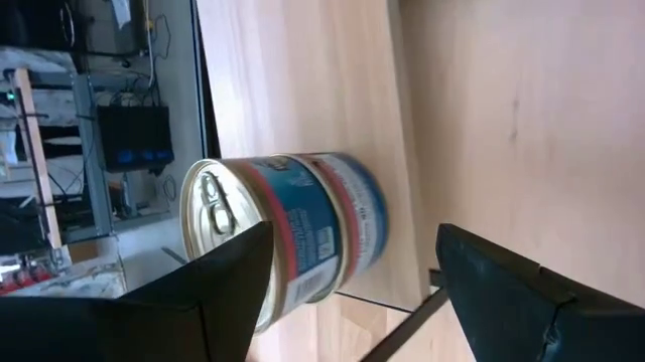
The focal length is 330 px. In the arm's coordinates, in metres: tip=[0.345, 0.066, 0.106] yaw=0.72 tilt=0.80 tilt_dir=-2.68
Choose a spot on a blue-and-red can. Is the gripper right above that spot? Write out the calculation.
Blue-and-red can: at (287, 242)
Going straight down, the gripper lands at: (482, 193)
Offset right in the picture ≈ -0.033 m
Offset up in the picture ≈ -0.008 m
Picture right, in the arm's axes = (cos(yaw), sin(yaw)) = (cos(0.72), sin(0.72)) = (0.752, 0.659)
Picture up, in the arm's axes = (-sin(yaw), cos(yaw)) = (-0.659, 0.752)
Move = offset right × picture right + offset up × picture up = -0.033 × (0.752, 0.659) + (-0.008) × (-0.659, 0.752) = (-0.020, -0.028) m
Target = tip + move = (0.345, 0.066) + (-0.020, -0.028) = (0.325, 0.038) m
Distance to move = √((-0.020)² + (-0.028)²) = 0.034 m
Lined up (within 0.02 m)? 0.034 ≥ 0.02, so no
